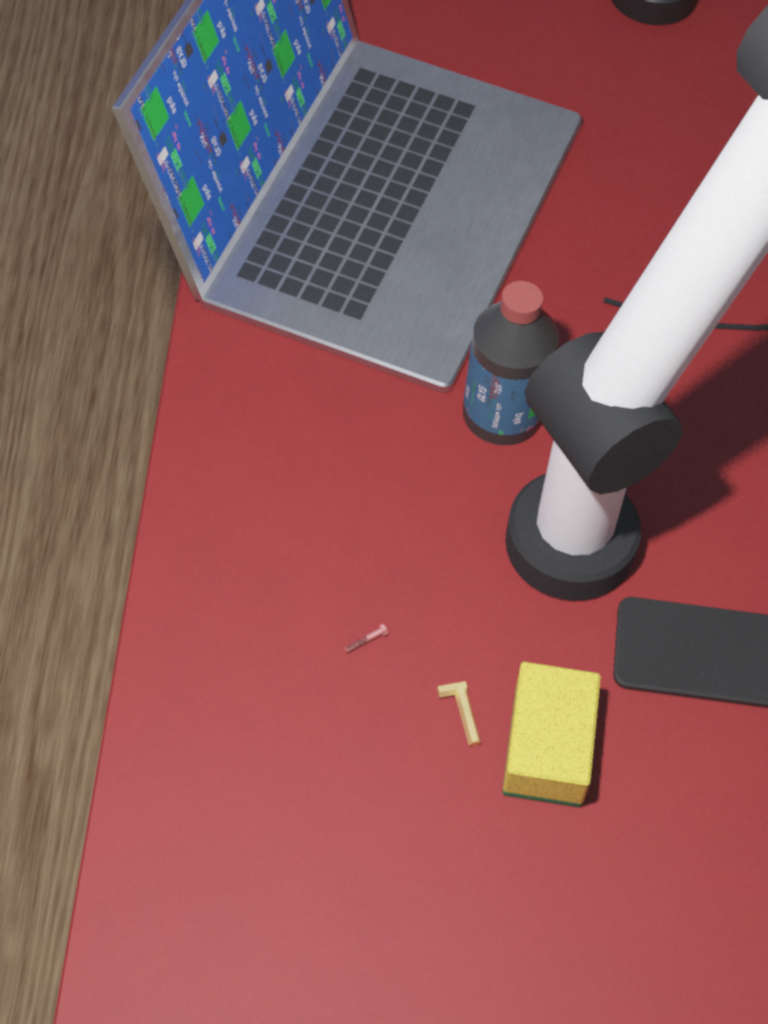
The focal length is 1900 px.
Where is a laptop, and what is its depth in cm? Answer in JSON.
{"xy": [337, 180], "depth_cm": 162.5}
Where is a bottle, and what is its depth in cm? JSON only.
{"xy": [507, 365], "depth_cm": 141.4}
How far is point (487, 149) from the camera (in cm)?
165.2
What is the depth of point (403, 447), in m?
1.494
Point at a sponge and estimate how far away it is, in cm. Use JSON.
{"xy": [551, 735], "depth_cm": 132.0}
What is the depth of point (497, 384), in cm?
143.5
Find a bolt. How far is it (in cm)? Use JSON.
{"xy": [367, 638], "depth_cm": 139.5}
